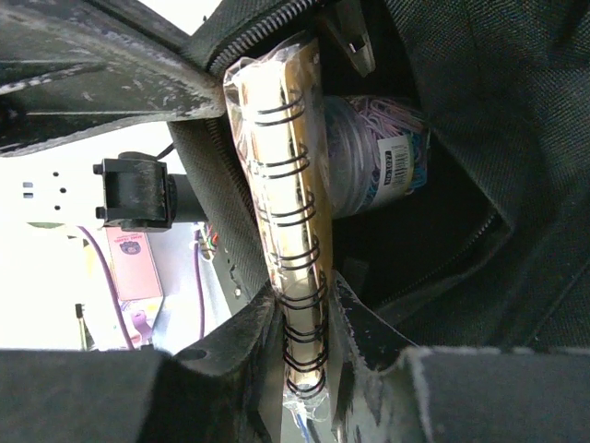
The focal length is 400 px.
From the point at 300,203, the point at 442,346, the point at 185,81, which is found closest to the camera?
the point at 300,203

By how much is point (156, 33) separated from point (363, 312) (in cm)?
9.6

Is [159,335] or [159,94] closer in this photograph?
[159,94]

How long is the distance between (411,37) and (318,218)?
0.07 m

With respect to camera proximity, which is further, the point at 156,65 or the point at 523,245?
the point at 523,245

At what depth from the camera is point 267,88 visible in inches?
3.40

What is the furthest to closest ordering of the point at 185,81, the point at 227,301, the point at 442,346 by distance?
the point at 227,301 → the point at 442,346 → the point at 185,81

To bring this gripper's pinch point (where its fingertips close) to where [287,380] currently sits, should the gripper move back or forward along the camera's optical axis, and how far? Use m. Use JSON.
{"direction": "back", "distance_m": 0.024}

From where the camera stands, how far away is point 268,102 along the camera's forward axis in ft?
0.29

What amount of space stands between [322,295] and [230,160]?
6.3 centimetres

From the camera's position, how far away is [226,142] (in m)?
0.14

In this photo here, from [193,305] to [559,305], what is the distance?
58.2cm

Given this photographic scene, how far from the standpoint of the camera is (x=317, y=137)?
0.10m

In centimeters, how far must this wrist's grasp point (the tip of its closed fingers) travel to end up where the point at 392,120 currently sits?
7.4

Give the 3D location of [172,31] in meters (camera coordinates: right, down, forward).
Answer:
(-0.036, -0.056, 0.119)

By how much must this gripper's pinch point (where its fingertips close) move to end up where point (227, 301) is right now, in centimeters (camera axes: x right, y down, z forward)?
(-9.3, 8.5, 37.8)

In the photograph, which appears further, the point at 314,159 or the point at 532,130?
the point at 532,130

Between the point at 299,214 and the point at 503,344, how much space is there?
9.4 cm

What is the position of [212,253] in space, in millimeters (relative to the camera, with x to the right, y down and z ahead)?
(-116, 45, 567)

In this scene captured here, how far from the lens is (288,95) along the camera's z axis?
0.285ft

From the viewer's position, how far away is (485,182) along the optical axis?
0.14 m

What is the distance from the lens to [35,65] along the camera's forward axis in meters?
0.12

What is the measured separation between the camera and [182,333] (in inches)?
26.91

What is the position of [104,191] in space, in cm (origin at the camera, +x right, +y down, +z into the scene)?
(-20.0, -3.1, 42.5)

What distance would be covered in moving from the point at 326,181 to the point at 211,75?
0.05 metres

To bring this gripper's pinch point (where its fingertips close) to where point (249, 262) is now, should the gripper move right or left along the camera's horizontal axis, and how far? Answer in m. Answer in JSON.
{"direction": "left", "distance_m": 0.022}

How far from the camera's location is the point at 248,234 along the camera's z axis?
0.498ft
